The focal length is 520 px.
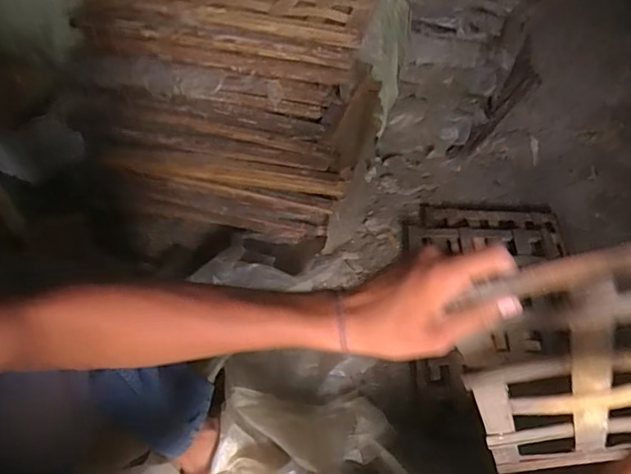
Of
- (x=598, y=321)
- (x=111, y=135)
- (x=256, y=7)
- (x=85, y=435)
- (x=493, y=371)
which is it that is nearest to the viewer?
(x=598, y=321)

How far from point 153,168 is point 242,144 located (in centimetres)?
22.4

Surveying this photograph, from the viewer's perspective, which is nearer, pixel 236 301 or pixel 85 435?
pixel 236 301

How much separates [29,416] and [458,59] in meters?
1.155

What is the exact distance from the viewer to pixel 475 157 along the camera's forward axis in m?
1.414

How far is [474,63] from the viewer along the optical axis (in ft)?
4.177

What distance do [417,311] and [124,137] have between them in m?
0.902

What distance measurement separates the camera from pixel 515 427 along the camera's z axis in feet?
1.705

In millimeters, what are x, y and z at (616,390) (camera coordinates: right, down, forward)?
(276, 141, 450)

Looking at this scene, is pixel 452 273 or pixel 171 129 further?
pixel 171 129

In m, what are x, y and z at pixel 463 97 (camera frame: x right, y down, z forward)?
(0.372, -0.340, 1.329)

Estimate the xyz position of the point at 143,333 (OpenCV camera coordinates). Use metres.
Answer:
(-0.129, 0.074, 0.389)

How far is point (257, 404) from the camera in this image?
86.2cm

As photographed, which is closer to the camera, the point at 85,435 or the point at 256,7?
the point at 85,435

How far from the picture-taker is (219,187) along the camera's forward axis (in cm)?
112.2

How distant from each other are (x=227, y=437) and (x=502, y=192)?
0.928 metres

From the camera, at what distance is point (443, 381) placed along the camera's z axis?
0.975 meters

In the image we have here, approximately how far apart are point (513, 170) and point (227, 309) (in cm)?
118.7

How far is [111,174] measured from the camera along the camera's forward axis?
4.028 feet

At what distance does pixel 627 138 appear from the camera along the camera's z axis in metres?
1.513

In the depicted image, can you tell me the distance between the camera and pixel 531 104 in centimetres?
154.6

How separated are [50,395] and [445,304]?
2.144 feet

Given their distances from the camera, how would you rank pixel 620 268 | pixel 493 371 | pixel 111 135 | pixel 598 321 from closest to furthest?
pixel 620 268
pixel 598 321
pixel 493 371
pixel 111 135
